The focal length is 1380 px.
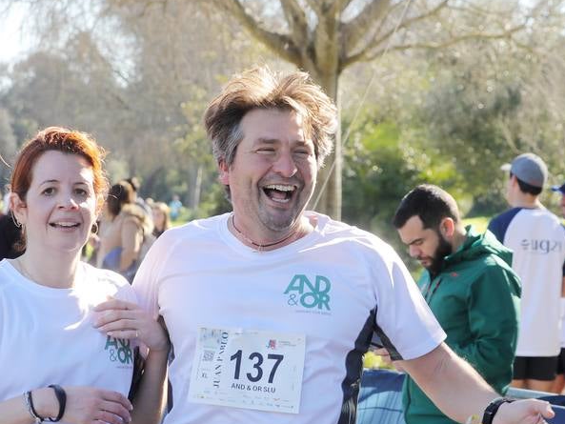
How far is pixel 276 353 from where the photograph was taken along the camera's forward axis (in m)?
3.07

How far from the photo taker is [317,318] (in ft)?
10.2

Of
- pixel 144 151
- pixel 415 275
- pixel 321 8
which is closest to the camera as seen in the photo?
pixel 321 8

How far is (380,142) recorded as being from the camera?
37.9 m

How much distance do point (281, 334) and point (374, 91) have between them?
78.5 ft

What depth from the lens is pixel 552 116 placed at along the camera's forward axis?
21.0 m

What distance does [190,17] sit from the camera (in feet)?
61.0

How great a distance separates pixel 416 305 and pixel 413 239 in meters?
2.46

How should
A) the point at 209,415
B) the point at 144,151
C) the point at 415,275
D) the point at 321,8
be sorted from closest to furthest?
the point at 209,415 → the point at 321,8 → the point at 415,275 → the point at 144,151

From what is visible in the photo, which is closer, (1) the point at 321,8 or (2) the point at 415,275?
(1) the point at 321,8

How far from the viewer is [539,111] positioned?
2140 centimetres

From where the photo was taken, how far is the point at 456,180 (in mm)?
36574

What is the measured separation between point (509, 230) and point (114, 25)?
10365mm

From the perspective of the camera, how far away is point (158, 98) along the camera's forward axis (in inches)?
1868

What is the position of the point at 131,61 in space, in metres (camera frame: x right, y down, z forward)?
(-4.29, -4.25, 39.27)

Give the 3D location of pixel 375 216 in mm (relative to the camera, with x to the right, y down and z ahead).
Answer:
(2565, 132, 37825)

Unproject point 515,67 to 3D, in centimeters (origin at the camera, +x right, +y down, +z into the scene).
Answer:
(328, -203, 1936)

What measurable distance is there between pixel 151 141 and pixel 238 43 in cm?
3028

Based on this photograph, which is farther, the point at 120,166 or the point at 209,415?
the point at 120,166

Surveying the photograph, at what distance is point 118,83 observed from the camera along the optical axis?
51483 millimetres

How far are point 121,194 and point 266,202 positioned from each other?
25.4ft

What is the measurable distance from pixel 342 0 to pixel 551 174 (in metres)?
17.5

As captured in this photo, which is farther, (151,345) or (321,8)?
(321,8)
